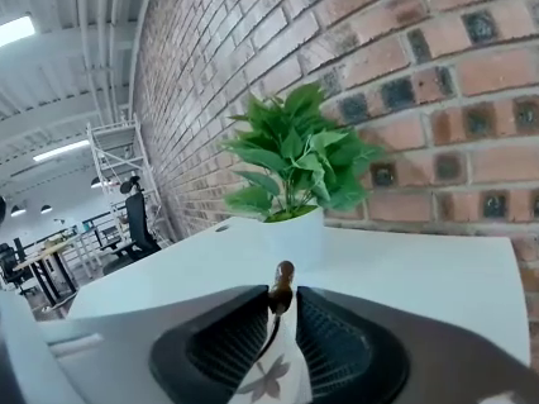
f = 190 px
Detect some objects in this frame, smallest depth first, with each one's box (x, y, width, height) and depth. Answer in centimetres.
1. green potted plant: [223, 84, 158, 181], 21.5 cm
2. black office chair: [104, 176, 57, 99], 150.0 cm
3. white metal scaffold: [87, 115, 83, 132], 226.6 cm

